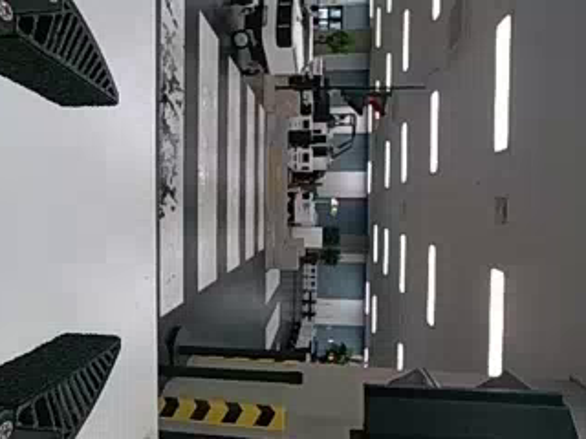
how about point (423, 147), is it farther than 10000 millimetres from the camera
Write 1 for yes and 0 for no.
0

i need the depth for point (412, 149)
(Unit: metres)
7.945

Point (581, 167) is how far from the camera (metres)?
2.778

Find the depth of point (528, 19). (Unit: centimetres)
349.8

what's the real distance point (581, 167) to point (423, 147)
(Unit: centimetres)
442.1

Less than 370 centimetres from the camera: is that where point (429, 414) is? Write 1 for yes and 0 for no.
1

